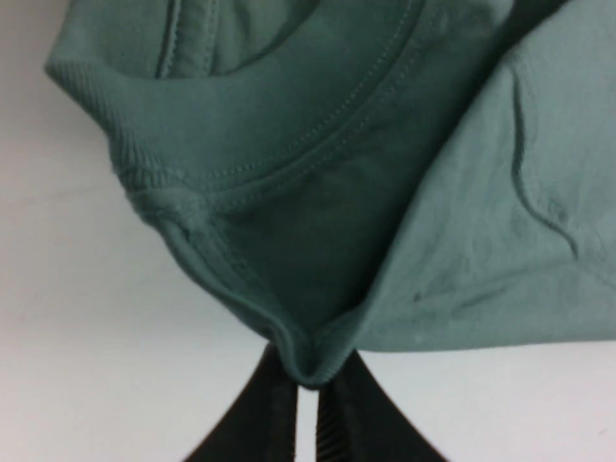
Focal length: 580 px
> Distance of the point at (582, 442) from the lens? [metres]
The depth is 0.238 m.
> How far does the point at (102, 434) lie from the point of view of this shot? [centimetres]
About 15.9 cm from the camera.
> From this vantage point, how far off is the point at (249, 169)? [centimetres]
Roughly 16.7 cm from the viewpoint.
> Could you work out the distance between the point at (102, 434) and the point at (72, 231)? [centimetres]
About 5.8 cm, straight-line.
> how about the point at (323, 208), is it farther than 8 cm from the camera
yes
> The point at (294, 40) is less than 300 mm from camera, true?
yes
